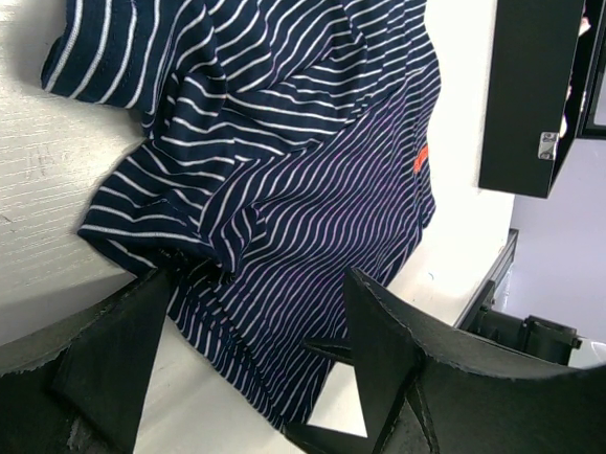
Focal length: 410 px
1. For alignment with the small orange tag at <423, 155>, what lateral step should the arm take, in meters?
0.125 meters right, roughly.
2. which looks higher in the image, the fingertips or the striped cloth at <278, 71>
The striped cloth at <278, 71> is higher in the image.
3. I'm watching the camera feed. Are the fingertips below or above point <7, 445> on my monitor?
The fingertips appear above point <7, 445> in the picture.
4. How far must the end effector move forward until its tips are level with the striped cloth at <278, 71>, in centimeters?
Around 7.1 centimeters forward.
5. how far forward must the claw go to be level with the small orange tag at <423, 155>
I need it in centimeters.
Around 16.5 centimeters to go.
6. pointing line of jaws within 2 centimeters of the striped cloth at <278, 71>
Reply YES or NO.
NO.
